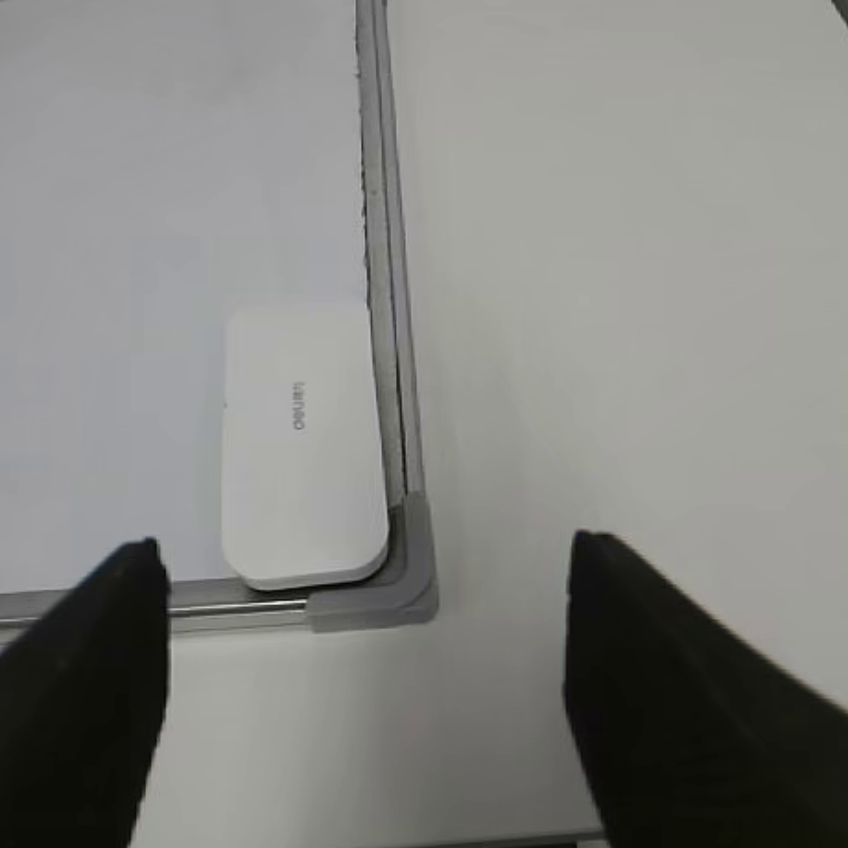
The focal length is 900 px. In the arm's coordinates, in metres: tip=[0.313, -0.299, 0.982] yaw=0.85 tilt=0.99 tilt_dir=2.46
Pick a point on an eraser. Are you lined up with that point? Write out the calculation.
Eraser: at (303, 450)
Where the gripper would land if lowered vertically: (393, 822)
Offset right in the picture ~ -0.031 m
Offset up in the picture ~ 0.129 m
Picture right, in the arm's axes = (cos(yaw), sin(yaw)) = (cos(0.85), sin(0.85)) = (0.660, 0.751)
Picture up, in the arm's axes = (-sin(yaw), cos(yaw)) = (-0.751, 0.660)
Move = offset right * picture right + offset up * picture up = -0.031 * (0.660, 0.751) + 0.129 * (-0.751, 0.660) = (-0.117, 0.062) m
New position = tip + move = (0.313, -0.299) + (-0.117, 0.062) = (0.196, -0.237) m
Distance to move = sqrt((-0.117)**2 + 0.062**2) = 0.132 m
Lined up (within 0.02 m)? 0.132 >= 0.02, so no
